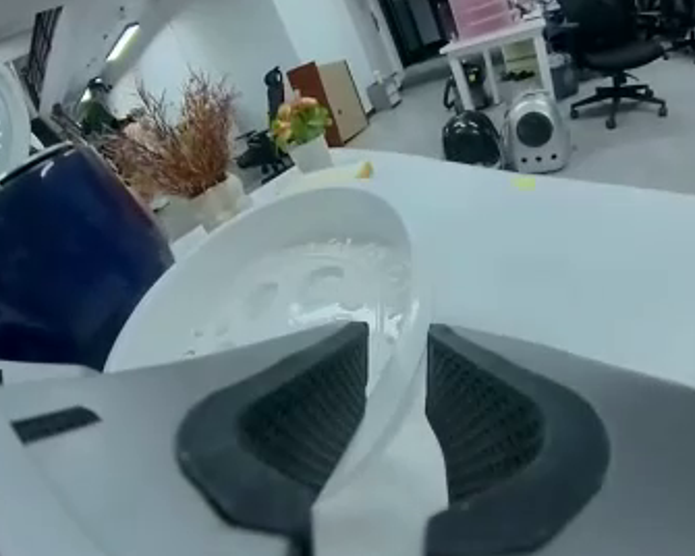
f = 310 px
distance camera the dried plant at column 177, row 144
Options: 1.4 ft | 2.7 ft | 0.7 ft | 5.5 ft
1.4 ft

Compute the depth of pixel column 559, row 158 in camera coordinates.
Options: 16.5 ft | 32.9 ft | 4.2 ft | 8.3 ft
4.2 ft

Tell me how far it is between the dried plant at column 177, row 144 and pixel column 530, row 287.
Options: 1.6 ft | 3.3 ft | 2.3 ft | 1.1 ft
1.6 ft

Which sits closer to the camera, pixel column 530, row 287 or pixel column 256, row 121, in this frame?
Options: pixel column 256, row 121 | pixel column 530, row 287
pixel column 530, row 287

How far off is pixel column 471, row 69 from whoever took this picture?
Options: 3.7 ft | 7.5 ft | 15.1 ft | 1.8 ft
7.5 ft

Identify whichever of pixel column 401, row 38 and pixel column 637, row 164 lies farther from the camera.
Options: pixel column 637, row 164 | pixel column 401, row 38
pixel column 401, row 38

